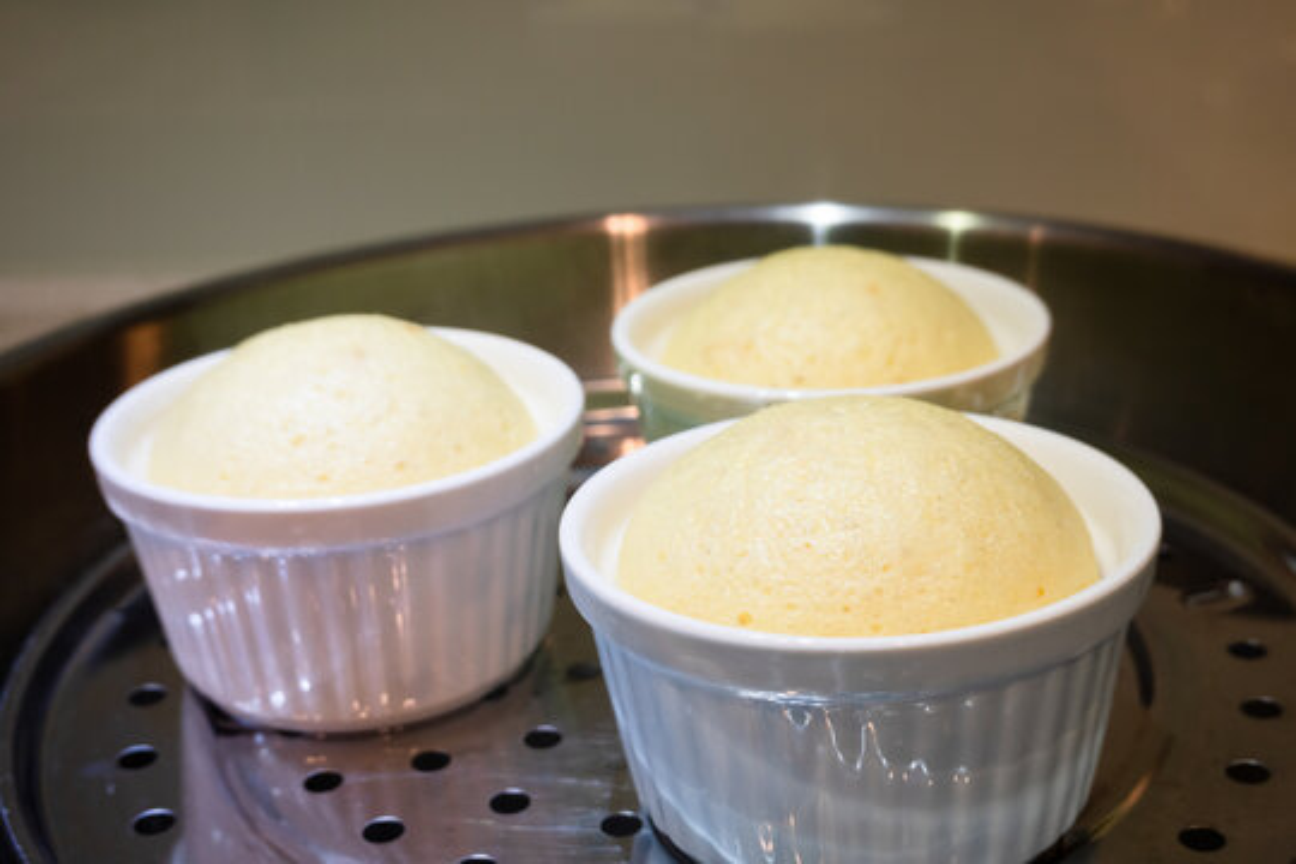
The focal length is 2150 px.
**Compared to 170 millimetres, is the white ceramic ramekin near (354, 565) wider?**
no

**whats closer to the camera the white ceramic ramekin near (354, 565) or the ramekin rim near (848, 644)**
the ramekin rim

**Any idea how far the ramekin rim near (848, 644) is from the steamed bread near (853, 526)?**
29 millimetres

**Tell me the actual length of the ramekin rim near (848, 644).**
87 millimetres

**Give the true size of the steamed bread near (853, 526) along its longest axis.**
72 millimetres

**Depth reading at the steamed bread near (853, 526)?**
333 millimetres

